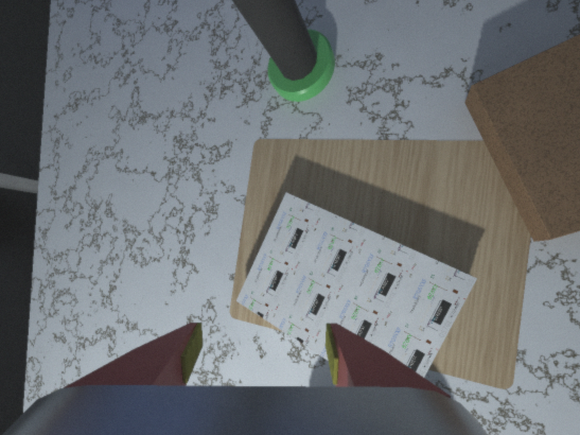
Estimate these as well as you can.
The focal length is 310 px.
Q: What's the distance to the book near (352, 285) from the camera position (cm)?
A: Around 34.5 centimeters.
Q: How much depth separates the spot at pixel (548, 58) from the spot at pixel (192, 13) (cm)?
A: Looks like 21.5 centimeters.
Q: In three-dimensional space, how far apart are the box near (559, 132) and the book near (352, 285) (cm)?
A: Looks like 24.1 centimeters.
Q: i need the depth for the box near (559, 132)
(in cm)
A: 28.8 centimeters or so.
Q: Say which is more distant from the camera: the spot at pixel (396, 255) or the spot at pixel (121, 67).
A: That would be the spot at pixel (121, 67).
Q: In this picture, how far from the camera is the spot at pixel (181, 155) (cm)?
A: Approximately 48.8 centimeters.
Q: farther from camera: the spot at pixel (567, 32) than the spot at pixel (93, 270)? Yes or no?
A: no
